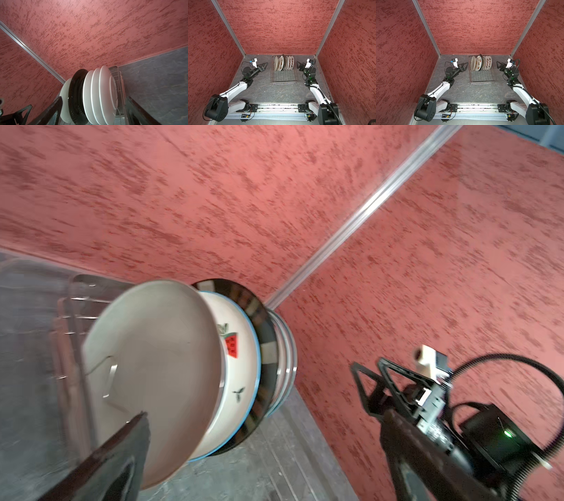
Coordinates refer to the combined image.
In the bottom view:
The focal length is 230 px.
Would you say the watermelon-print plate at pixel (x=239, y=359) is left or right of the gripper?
Left
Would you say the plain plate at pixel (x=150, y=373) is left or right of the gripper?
Left
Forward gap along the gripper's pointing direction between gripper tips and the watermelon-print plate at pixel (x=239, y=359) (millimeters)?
Around 185 millimeters
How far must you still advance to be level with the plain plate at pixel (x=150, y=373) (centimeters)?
Around 13.9 centimeters
